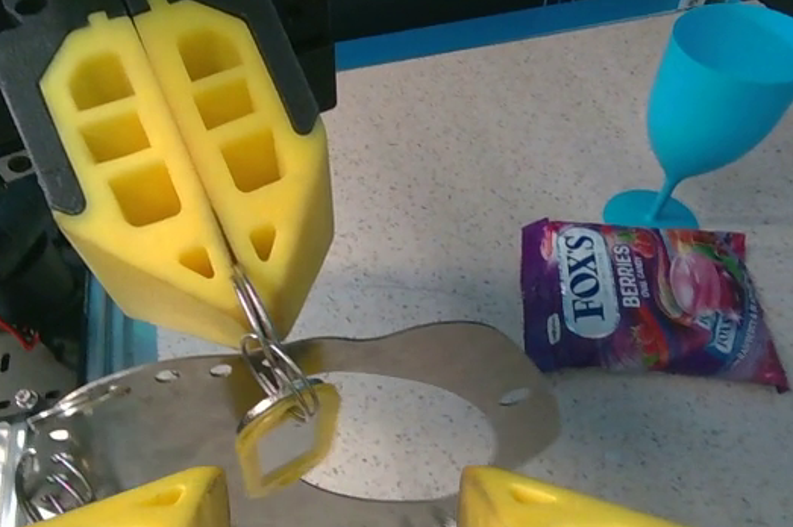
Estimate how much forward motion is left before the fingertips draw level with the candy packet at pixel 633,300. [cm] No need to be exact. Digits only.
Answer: 29
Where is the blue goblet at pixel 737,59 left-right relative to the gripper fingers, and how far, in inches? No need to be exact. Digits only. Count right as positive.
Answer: 10
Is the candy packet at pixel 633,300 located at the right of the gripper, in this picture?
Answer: Yes.
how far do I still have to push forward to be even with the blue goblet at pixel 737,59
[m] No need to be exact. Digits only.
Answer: 0.35
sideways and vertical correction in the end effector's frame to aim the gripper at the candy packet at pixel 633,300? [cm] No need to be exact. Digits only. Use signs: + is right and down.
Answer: 20, 12
